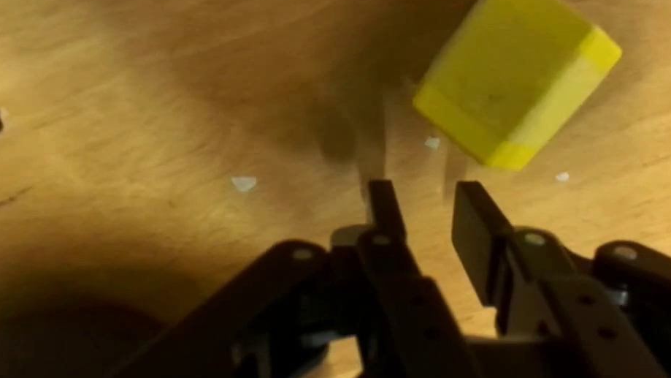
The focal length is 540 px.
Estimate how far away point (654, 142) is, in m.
0.188
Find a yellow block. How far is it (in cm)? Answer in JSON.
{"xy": [526, 59], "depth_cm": 13.4}
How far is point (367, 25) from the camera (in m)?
0.156
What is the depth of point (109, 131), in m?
0.163
